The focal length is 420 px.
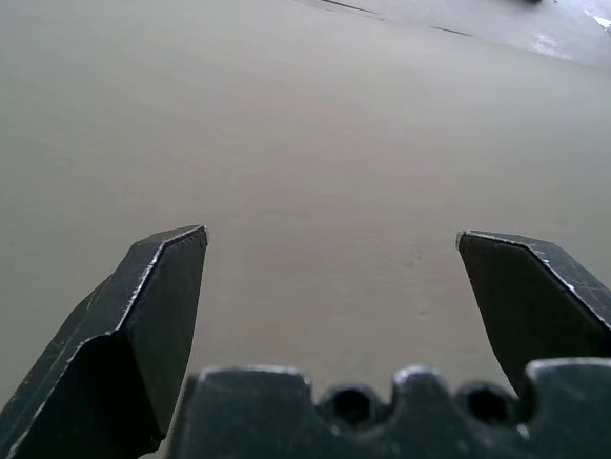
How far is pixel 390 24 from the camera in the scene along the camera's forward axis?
0.900ft

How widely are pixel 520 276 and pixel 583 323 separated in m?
0.015

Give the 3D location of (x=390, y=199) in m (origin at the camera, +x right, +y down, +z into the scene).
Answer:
(0.036, -0.013, 0.177)

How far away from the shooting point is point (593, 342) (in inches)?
2.41

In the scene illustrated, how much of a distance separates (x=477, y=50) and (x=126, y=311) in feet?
1.030

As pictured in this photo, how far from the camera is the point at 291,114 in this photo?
0.190 m

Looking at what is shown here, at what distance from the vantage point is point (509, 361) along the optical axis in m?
0.082

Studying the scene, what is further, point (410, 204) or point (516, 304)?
point (410, 204)

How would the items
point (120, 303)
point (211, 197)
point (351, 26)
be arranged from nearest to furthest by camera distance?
point (120, 303)
point (211, 197)
point (351, 26)

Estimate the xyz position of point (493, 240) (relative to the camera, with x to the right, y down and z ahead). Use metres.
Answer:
(0.039, 0.002, 0.086)

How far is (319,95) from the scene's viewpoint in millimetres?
204

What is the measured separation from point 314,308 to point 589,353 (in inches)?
3.22

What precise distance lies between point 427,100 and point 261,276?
0.157 m

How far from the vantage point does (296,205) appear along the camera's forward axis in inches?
6.25

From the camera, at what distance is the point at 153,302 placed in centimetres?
6.7

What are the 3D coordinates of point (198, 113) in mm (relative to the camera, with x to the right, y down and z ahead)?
(-45, -48, 171)

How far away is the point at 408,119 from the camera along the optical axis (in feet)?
0.708

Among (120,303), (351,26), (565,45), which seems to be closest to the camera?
(120,303)

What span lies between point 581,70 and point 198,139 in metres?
0.338

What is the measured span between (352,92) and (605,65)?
29.3cm

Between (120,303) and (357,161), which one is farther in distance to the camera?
(357,161)

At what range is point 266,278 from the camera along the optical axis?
0.134 metres
